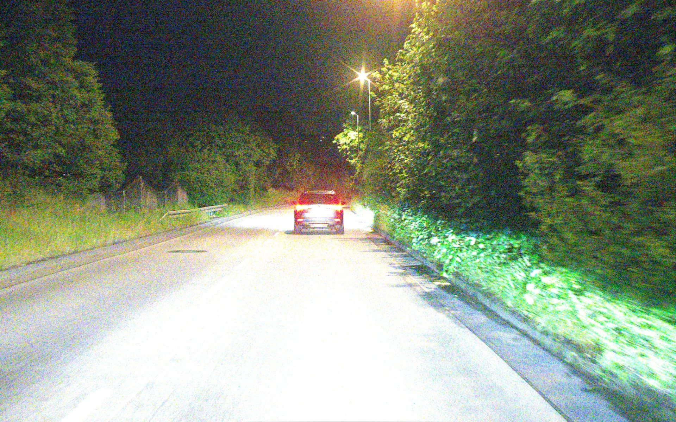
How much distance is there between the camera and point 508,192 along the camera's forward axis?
49.9ft

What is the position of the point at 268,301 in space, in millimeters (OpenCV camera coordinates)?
(-952, 1333, 17074)

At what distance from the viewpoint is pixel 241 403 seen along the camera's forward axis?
889 centimetres

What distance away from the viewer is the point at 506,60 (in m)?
16.3

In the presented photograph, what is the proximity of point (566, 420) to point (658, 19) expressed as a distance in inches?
167

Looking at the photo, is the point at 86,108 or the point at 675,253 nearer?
the point at 675,253

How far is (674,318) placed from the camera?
22.6ft

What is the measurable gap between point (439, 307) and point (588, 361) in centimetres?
606

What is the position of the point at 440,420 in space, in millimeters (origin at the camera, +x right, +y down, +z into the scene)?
(717, 1449, 8227)

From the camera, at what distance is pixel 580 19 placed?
441 inches

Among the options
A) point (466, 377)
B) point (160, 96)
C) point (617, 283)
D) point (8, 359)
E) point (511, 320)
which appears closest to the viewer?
point (617, 283)

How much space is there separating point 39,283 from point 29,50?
9.35m

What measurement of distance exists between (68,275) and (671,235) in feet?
55.6

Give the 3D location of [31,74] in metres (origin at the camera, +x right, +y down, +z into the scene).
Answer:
(-7.23, -3.11, 28.64)

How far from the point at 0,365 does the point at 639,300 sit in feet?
19.7

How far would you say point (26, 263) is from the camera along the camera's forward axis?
2211cm

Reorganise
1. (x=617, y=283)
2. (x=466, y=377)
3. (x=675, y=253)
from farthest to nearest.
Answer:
(x=466, y=377), (x=617, y=283), (x=675, y=253)

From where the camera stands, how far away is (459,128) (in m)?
18.4

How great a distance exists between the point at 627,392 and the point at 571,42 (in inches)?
155

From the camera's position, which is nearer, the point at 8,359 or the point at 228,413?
the point at 228,413

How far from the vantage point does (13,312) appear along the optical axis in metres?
15.5

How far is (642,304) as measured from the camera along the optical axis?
23.7 ft

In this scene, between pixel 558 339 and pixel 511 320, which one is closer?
pixel 558 339
